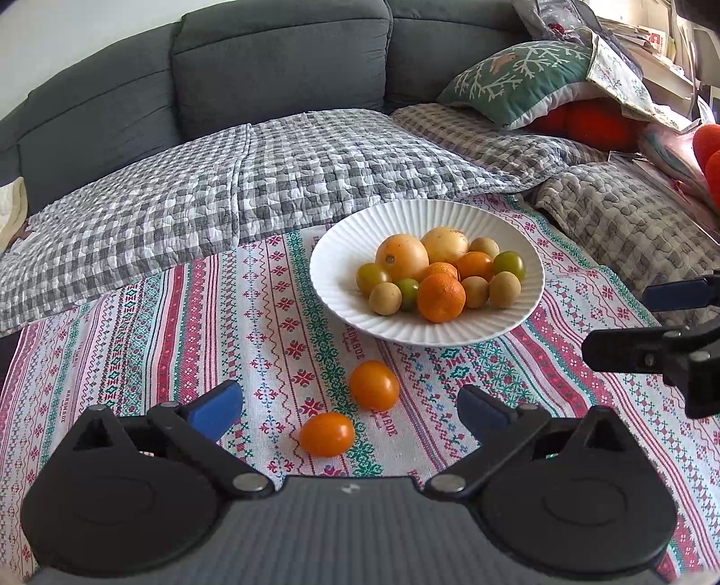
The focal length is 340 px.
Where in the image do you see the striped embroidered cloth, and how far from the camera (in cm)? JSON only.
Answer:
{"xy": [180, 324], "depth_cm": 31.4}

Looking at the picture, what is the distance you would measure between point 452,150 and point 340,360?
48.7 centimetres

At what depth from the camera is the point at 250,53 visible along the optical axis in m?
0.645

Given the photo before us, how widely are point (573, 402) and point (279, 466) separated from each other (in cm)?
22.0

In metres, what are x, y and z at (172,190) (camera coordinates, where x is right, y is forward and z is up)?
(-0.255, 0.413, 0.168)

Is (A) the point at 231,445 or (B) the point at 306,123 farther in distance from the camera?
(B) the point at 306,123

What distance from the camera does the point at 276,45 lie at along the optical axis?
0.642 metres

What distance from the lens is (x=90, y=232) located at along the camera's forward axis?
1.243ft

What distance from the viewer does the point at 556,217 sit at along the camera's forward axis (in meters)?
0.366

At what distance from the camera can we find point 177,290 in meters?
0.354

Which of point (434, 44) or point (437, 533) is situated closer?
point (437, 533)

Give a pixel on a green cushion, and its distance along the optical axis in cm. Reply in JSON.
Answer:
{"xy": [518, 77], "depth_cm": 42.8}

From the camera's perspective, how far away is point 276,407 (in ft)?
0.782

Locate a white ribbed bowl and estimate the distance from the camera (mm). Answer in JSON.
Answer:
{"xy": [342, 234], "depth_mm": 339}

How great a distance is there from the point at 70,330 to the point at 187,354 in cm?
21.4

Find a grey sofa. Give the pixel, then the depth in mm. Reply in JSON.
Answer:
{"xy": [270, 68], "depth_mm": 668}

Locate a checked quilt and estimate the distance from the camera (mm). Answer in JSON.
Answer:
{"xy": [225, 180], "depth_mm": 407}

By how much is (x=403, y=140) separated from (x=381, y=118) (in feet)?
0.868

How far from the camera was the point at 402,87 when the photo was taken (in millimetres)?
751

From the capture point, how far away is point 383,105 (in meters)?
0.789

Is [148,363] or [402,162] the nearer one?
[148,363]

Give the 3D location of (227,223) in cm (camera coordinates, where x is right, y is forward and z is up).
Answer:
(-15.0, 38.1, 10.2)
